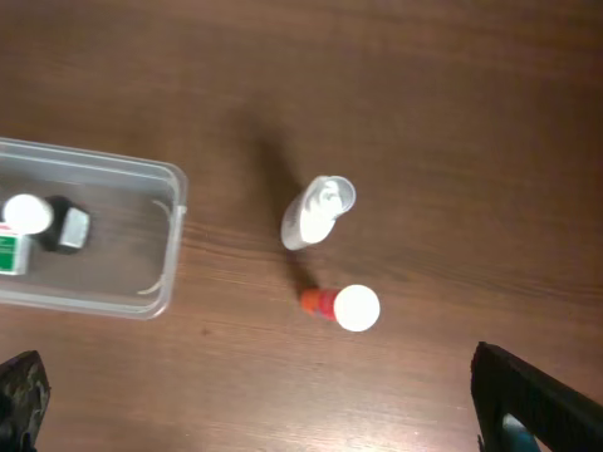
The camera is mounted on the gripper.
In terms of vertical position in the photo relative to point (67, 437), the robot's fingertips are further up.
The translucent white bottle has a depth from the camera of 32.4 centimetres.
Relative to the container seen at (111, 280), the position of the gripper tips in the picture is lower.
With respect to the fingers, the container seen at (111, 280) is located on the left.
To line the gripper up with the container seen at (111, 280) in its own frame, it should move 14.1 centimetres left and 16.2 centimetres down.
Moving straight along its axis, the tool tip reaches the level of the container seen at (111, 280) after 29.5 centimetres.
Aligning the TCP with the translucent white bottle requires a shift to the right.
